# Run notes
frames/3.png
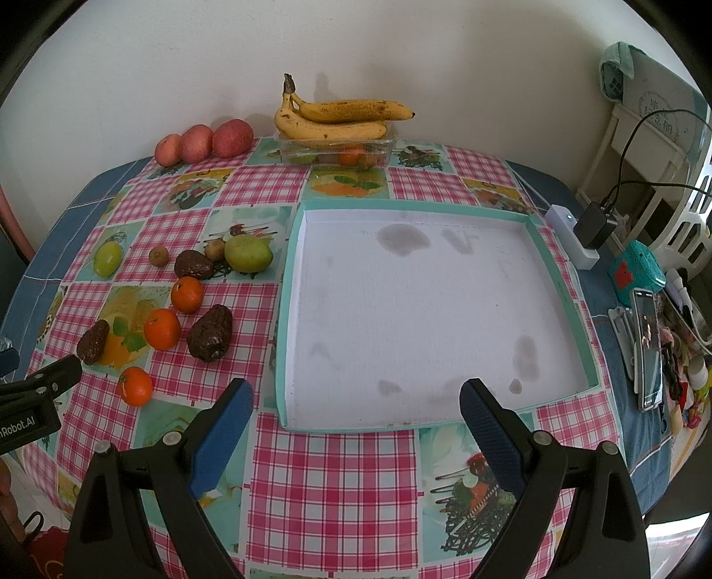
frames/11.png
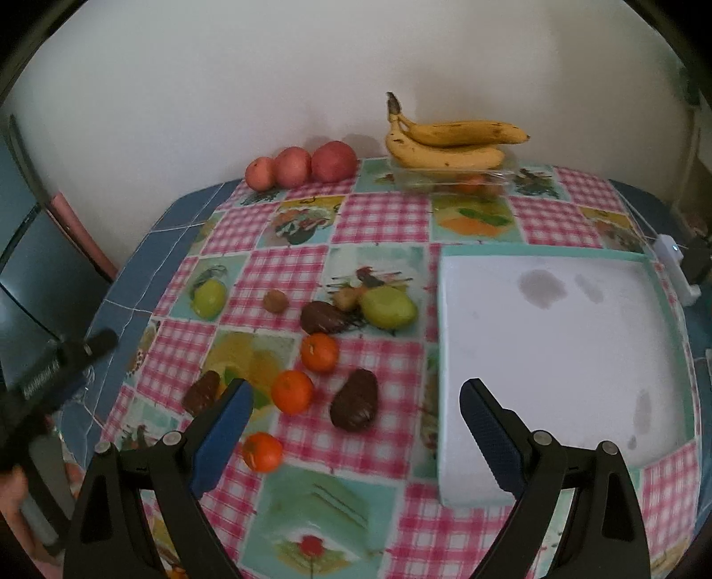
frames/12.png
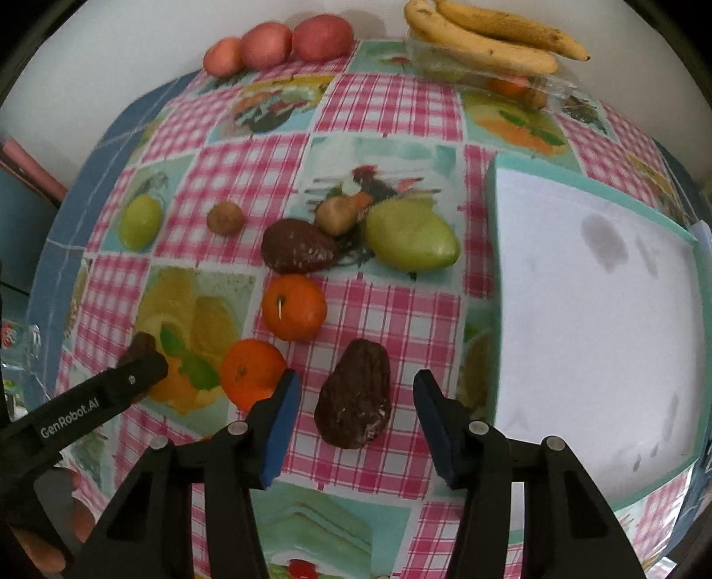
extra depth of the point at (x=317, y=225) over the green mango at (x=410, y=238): 2.4 cm.
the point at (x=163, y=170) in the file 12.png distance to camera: 20.8 cm.
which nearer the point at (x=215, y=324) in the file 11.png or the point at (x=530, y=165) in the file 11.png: The point at (x=215, y=324) in the file 11.png.
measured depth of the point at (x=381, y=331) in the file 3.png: 22.6 cm.
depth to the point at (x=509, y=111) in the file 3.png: 36.4 cm.
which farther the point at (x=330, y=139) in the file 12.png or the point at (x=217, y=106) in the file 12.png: The point at (x=217, y=106) in the file 12.png.
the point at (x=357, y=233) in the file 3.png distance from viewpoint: 28.3 cm.
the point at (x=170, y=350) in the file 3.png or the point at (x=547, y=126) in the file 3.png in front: The point at (x=170, y=350) in the file 3.png.
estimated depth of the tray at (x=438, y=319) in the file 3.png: 23.3 cm.
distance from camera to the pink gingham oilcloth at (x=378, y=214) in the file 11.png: 33.9 cm.
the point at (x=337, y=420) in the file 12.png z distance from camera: 11.0 cm.
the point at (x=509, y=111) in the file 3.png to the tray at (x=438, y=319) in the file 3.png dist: 46.8 cm.
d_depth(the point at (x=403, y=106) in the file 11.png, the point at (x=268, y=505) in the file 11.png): 18.9 cm.
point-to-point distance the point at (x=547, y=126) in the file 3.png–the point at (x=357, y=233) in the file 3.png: 50.0 cm.
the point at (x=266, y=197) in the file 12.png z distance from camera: 17.8 cm.
